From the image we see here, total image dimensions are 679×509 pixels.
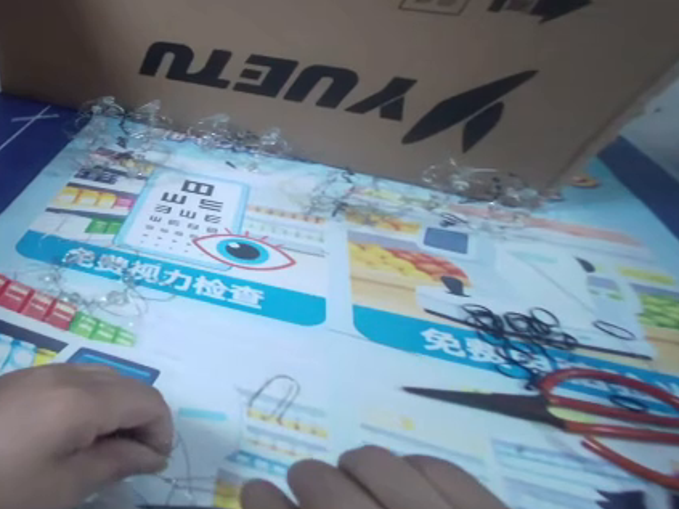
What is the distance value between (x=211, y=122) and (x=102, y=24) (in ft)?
0.651

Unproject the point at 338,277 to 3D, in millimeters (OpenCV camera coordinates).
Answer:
(-1, 25, 479)

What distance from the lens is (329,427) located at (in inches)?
14.44

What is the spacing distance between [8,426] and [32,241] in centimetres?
25.5

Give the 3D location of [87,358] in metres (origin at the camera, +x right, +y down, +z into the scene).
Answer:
(-0.156, 0.099, 0.331)

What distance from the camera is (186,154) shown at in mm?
550

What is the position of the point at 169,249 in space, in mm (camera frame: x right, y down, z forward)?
(-130, 0, 434)

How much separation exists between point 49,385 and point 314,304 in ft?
0.856

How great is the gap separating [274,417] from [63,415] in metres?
0.178

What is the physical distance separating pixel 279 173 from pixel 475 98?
0.193m

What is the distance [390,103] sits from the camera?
1.855 ft

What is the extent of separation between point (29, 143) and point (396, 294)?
1.380 feet

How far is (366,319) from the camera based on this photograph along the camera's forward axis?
45.1cm

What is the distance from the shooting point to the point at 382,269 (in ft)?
1.657

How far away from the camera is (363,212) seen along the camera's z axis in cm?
55.6

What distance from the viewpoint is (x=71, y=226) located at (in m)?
0.411

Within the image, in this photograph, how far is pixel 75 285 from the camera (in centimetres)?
36.3

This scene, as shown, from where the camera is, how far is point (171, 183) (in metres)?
0.511
